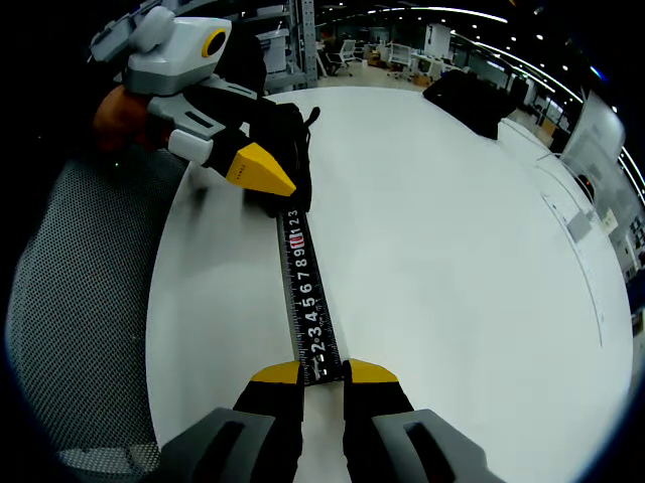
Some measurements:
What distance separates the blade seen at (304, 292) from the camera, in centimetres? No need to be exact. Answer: 13cm.
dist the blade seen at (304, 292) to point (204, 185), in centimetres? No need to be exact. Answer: 20cm.
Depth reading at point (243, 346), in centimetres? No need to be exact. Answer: 13cm.
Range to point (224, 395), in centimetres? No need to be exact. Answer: 11cm.
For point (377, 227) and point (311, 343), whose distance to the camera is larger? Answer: Point (377, 227).
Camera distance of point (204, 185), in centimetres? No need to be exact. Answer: 22cm.
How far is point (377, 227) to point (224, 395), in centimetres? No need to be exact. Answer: 18cm.
